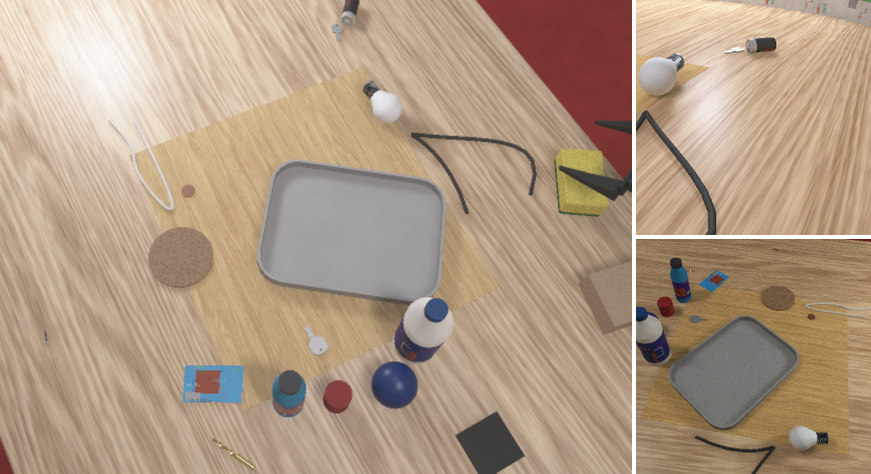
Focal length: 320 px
Q: distance between the battery at <761, 45> and point <675, 6>? Answer: 20.8 inches
Estimate the camera's range to the battery at <761, 45>. Answer: 22.0 inches
Given the bulb at <659, 74> and point <688, 16>, return the one farther from the camera. Answer: Point <688, 16>
Checking: how far is point <858, 163> from my camera right now? Answer: 12.1 inches
Report the depth value at point <857, 157>. Answer: 12.4 inches
Who's farther from the camera here, point <687, 131> or point <638, 214>? Answer: Point <687, 131>
